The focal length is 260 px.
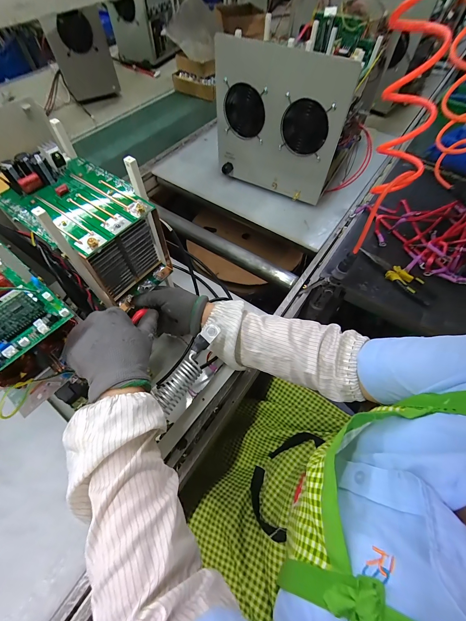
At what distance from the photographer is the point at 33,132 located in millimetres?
413

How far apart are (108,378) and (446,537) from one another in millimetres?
290

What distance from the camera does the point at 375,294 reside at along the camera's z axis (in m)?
0.584

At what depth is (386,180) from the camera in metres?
0.882

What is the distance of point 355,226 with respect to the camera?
2.335ft

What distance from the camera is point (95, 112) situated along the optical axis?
40.30 inches

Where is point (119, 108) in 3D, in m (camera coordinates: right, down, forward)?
(-0.468, -0.826, 1.083)

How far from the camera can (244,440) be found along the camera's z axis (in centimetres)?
57.4

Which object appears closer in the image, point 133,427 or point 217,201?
point 133,427

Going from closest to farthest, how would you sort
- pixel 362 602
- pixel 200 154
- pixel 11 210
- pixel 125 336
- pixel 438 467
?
1. pixel 362 602
2. pixel 438 467
3. pixel 125 336
4. pixel 11 210
5. pixel 200 154

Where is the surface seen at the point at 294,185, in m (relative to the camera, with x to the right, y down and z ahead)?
(0.193, -0.393, 0.825)

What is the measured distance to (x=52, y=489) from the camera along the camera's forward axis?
390 mm

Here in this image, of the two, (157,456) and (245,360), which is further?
(245,360)

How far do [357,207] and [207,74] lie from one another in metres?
0.915

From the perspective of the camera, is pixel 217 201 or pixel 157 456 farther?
pixel 217 201

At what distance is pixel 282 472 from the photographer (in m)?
0.484

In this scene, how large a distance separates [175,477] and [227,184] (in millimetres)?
774

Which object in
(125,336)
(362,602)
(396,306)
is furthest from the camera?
(396,306)

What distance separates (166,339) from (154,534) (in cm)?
33.6

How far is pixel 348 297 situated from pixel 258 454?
0.423 metres

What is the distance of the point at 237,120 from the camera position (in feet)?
2.214

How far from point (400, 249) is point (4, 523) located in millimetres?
938

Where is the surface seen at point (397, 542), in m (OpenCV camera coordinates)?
(0.122, 0.172, 0.182)
